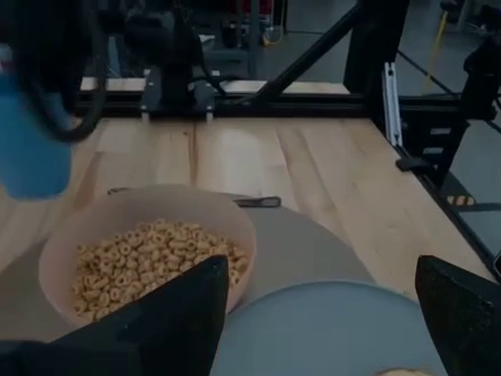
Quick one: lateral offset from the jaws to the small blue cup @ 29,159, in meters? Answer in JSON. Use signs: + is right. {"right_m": -0.248}
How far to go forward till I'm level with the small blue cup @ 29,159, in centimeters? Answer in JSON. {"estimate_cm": 22.7}
